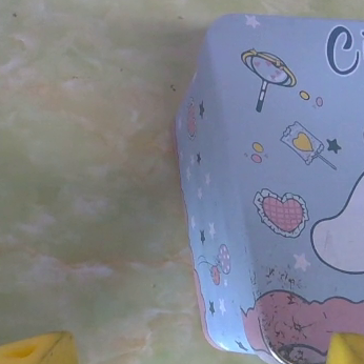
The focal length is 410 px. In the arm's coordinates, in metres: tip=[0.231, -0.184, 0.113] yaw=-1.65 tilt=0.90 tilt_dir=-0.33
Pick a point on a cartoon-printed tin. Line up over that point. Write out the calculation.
Cartoon-printed tin: at (354, 188)
Spot straight below the gripper: (136, 337)
Offset right in the image ≈ 0.064 m
Offset up in the image ≈ 0.050 m
Image right, in the arm's axes = (cos(yaw), sin(yaw)) = (cos(-1.65), sin(-1.65)) = (-0.079, -0.997)
Image up, in the arm's axes = (-sin(yaw), cos(yaw)) = (0.997, -0.079)
Move = offset right × image right + offset up × image up = 0.064 × (-0.079, -0.997) + 0.050 × (0.997, -0.079) = (0.045, -0.068) m
New position = tip + move = (0.231, -0.184) + (0.045, -0.068) = (0.276, -0.252) m
Length of the move = √(0.045² + (-0.068)²) = 0.082 m
Already lined up (within 0.02 m)? 0.082 ≥ 0.02, so no
